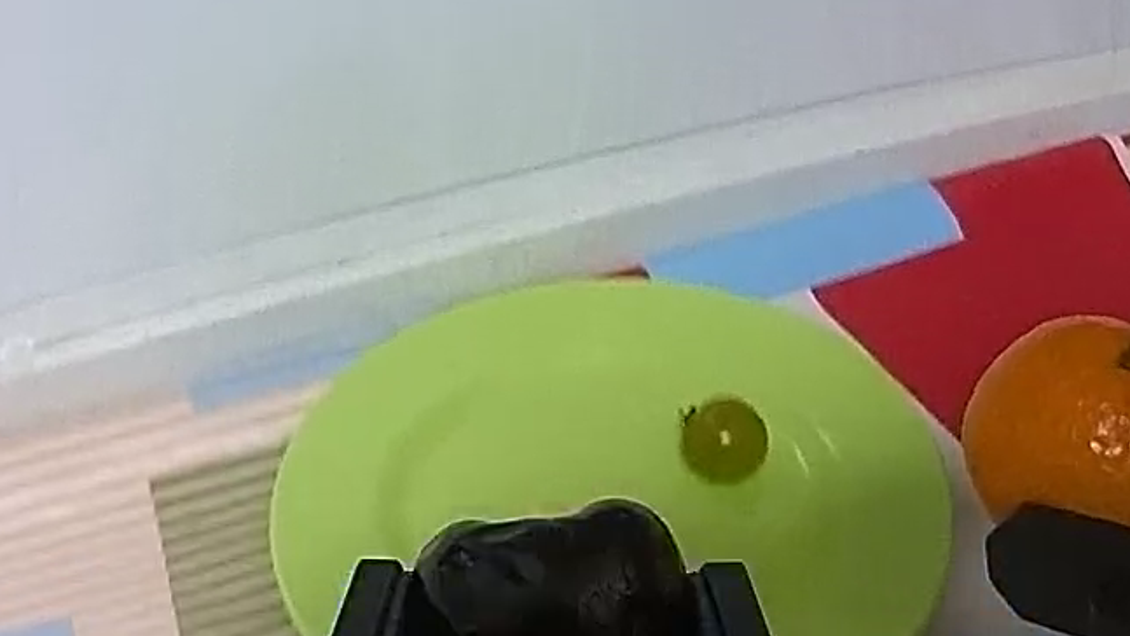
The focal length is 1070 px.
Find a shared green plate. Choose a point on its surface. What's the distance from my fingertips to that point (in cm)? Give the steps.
Where the fingertips would meet: at (546, 599), depth ≈ 13.1 cm
Shared green plate: at (842, 533), depth ≈ 32.9 cm
Ahead = object depth − fingertip depth = 32.9 − 13.1 = 19.8 cm
Right of the fingertips ≈ 9.4 cm
Down from the fingertips ≈ 3.3 cm
Total distance = √(ahead² + right² + down²) = √(19.8² + 9.4² + 3.3²) = 22.2 cm
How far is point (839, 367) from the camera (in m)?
0.382
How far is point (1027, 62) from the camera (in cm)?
50.4
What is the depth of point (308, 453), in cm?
35.6
